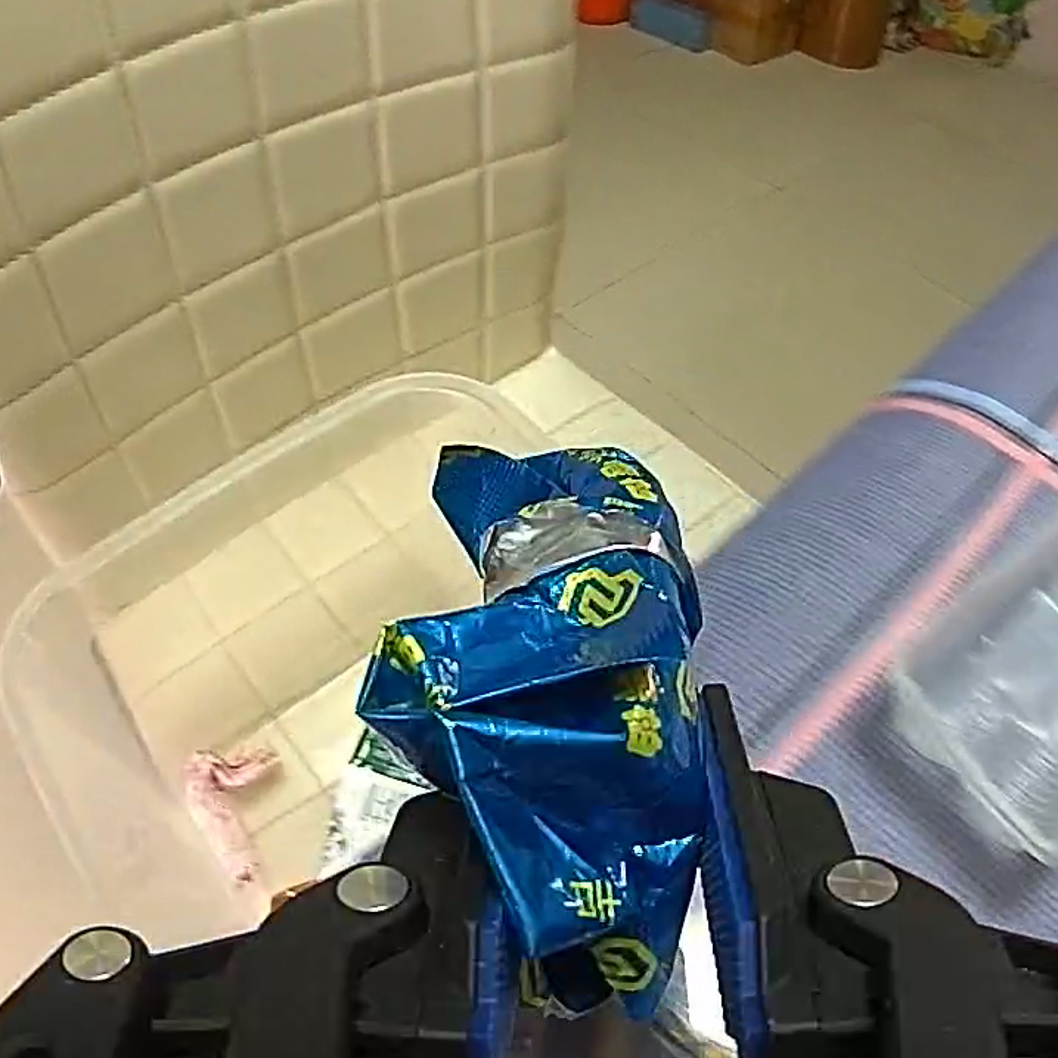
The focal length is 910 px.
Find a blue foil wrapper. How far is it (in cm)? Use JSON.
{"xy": [543, 706], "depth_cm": 9.7}
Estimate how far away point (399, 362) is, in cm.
55.5
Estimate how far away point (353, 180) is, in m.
0.440
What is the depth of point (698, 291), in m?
1.444
